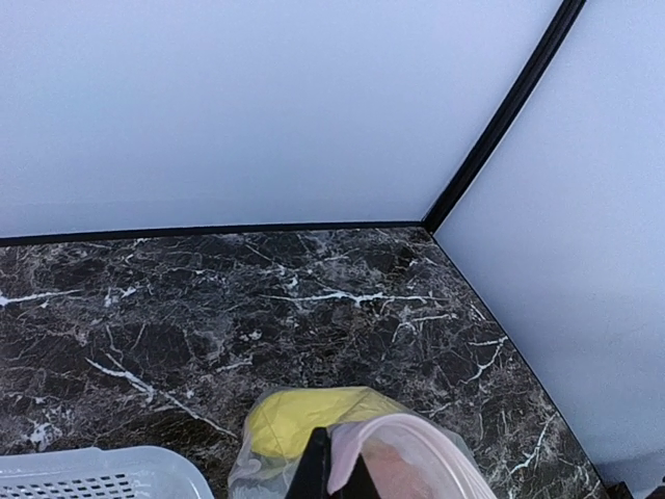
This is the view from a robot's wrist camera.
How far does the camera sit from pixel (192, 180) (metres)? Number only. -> 0.451
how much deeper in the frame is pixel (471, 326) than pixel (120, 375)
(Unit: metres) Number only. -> 0.272
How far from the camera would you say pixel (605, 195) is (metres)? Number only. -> 0.487
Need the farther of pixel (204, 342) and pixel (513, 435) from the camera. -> pixel (513, 435)
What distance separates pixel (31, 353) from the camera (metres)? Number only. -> 0.266
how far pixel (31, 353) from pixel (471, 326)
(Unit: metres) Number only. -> 0.631
